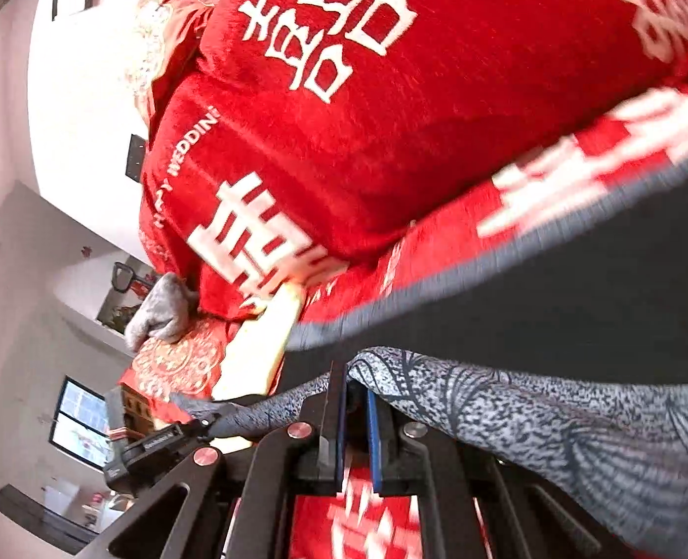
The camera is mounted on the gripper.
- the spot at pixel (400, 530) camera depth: 18.1 centimetres
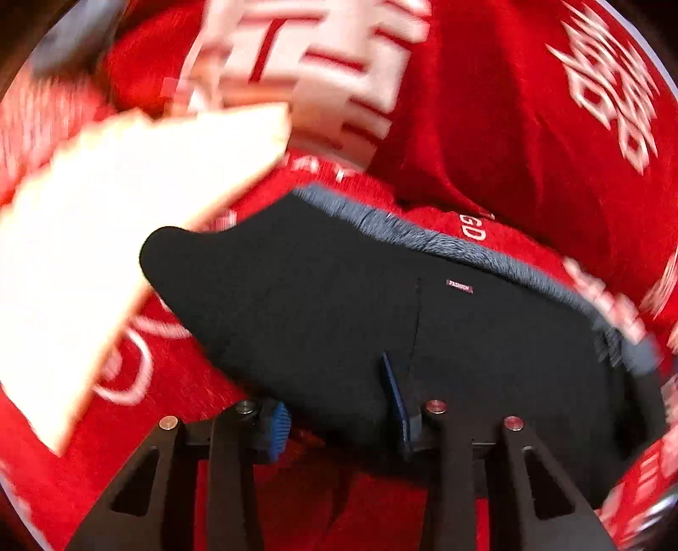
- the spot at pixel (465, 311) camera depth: 16.2 centimetres
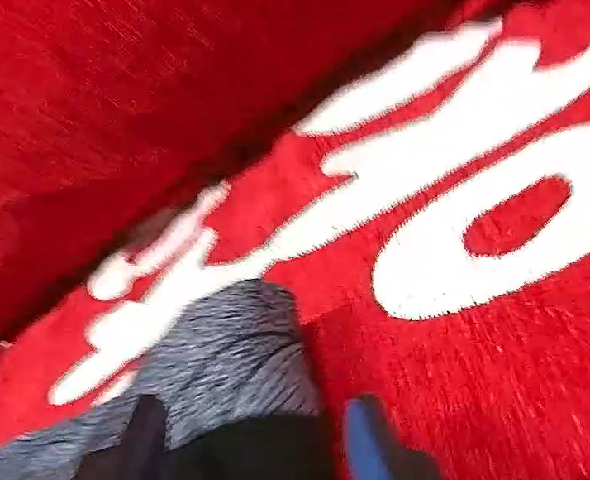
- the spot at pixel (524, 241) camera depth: 16.5 centimetres
